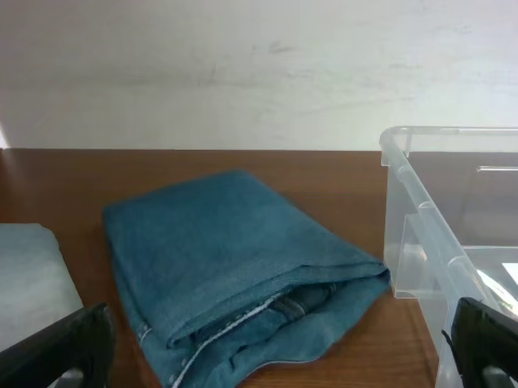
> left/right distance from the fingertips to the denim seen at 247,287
2.8cm to the left.
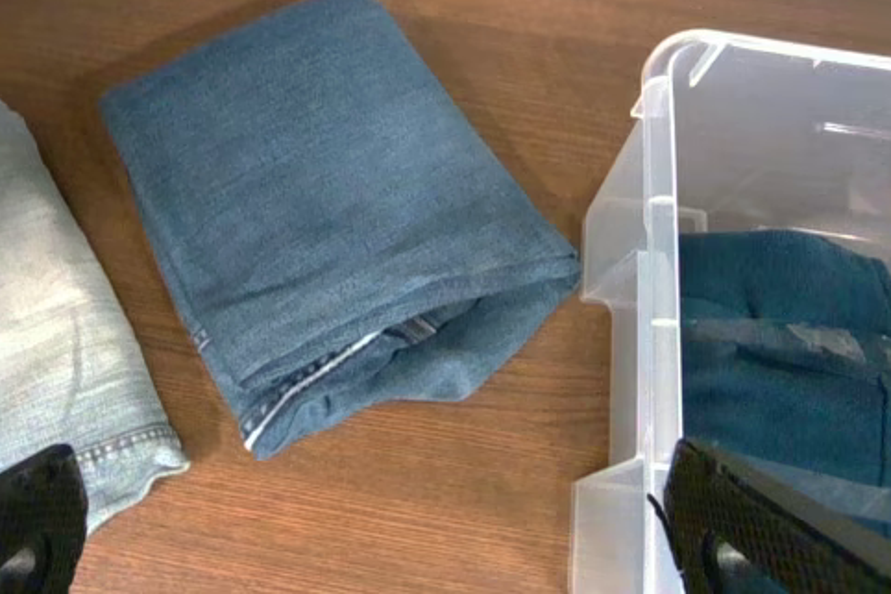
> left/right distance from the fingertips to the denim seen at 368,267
0.6cm to the left.
